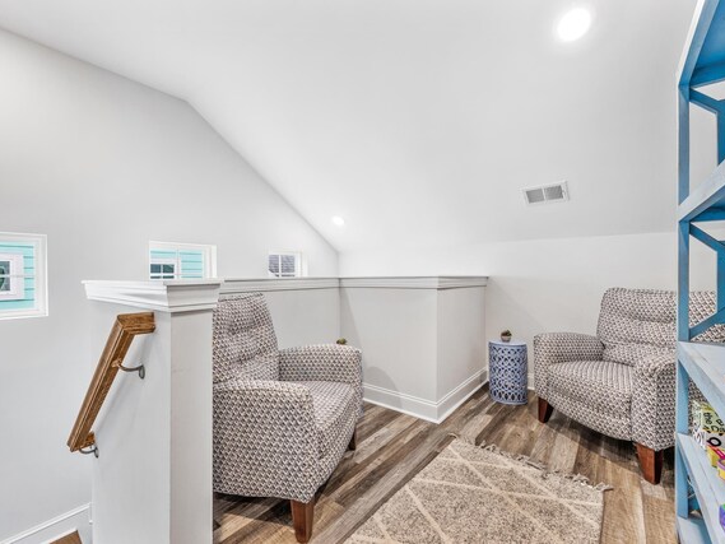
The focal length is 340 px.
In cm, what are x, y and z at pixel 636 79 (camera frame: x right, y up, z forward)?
(158, 110, 196)

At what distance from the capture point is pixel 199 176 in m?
3.28

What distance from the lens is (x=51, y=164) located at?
2.38 meters

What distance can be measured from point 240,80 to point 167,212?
1.28 metres

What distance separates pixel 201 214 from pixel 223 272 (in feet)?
1.95

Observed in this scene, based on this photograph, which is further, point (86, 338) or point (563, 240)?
point (563, 240)

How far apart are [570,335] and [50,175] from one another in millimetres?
3915

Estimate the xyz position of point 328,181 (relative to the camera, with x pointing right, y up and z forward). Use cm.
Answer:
(-35, 94, 355)

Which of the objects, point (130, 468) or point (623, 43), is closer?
point (130, 468)

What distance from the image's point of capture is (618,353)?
2.47 meters

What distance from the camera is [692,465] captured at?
1202mm

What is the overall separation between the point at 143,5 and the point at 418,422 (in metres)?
3.34

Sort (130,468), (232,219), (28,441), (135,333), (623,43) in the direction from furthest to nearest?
1. (232,219)
2. (28,441)
3. (623,43)
4. (130,468)
5. (135,333)

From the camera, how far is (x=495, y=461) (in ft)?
6.70

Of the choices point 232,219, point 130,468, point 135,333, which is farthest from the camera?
point 232,219

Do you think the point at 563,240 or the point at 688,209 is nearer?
the point at 688,209

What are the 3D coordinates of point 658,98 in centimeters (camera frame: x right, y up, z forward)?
(174, 102, 200)

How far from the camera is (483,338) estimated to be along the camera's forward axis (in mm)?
3492

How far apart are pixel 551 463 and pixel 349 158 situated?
276cm

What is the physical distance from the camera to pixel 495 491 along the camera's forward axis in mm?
1782

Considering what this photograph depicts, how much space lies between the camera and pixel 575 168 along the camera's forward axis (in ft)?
8.39

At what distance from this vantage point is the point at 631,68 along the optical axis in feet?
6.30

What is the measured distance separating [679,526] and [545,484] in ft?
1.78
